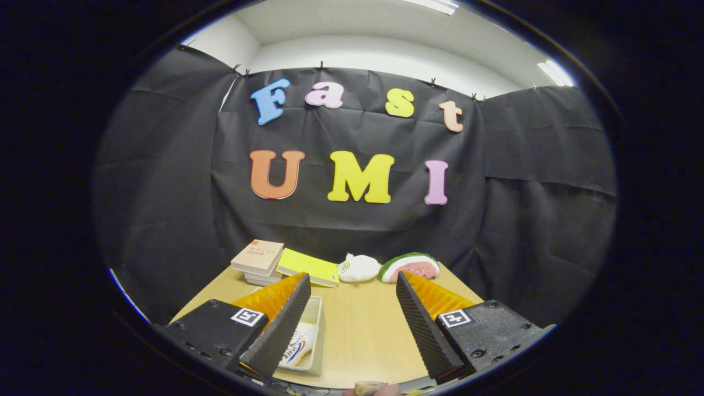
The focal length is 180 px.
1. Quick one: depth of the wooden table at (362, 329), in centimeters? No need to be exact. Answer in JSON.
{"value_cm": 40}
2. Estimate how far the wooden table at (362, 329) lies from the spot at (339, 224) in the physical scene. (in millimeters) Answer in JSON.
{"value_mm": 656}
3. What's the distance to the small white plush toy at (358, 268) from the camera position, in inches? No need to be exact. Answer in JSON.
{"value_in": 27}
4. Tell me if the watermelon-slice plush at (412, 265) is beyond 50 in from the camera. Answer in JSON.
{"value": false}
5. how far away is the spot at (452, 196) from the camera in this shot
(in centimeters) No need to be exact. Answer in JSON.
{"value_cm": 105}
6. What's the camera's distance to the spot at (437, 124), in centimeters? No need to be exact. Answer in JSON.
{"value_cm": 99}
